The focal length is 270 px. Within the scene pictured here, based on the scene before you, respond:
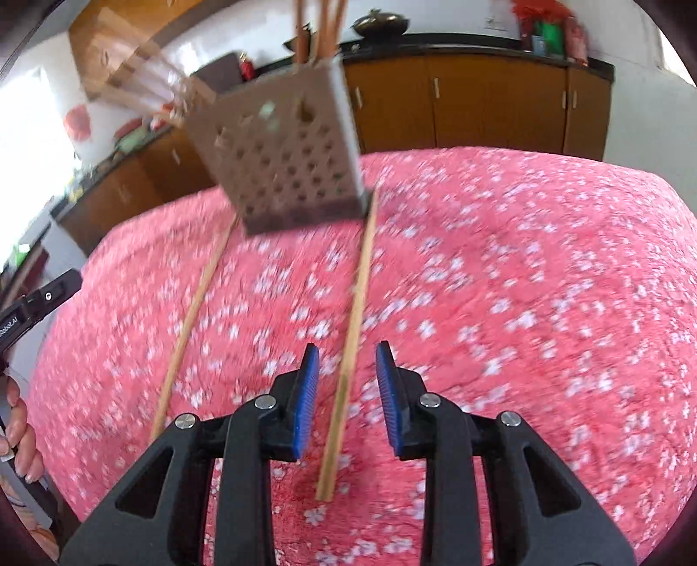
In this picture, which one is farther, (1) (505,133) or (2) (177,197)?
(2) (177,197)

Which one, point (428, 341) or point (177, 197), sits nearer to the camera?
point (428, 341)

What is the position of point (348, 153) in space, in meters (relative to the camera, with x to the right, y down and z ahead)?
(0.000, -0.100, 0.191)

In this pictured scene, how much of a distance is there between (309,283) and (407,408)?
0.133 m

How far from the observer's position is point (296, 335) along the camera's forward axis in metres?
0.167

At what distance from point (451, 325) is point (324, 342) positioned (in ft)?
0.251

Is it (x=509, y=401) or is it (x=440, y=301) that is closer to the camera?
(x=509, y=401)

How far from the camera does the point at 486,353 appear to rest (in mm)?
131

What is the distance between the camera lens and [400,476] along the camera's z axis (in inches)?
3.99

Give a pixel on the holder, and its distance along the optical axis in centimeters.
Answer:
(288,161), 19.5 centimeters

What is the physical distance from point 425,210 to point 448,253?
0.057 m

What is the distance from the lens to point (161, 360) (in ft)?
0.574

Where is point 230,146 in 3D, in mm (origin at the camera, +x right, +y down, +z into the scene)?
(-94, -109, 181)

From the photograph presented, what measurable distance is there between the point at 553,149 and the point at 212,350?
1.712 m

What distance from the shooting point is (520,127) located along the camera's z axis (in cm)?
100.9

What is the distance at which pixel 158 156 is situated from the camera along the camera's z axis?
130.2cm

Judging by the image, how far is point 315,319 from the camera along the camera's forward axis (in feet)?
0.564

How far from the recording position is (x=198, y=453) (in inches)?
2.24
